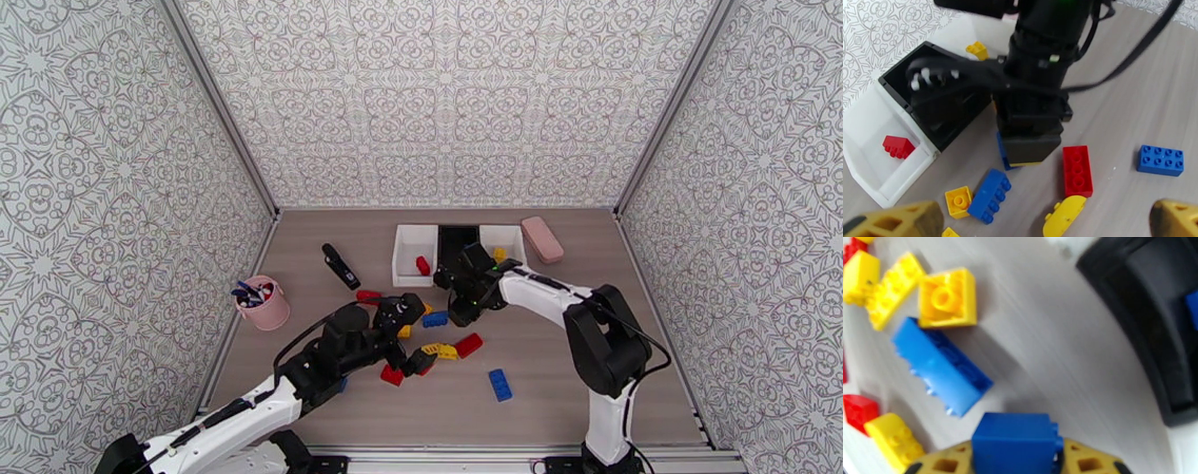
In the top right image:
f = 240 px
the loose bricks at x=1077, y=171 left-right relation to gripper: Right.
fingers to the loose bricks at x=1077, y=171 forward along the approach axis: 149mm.
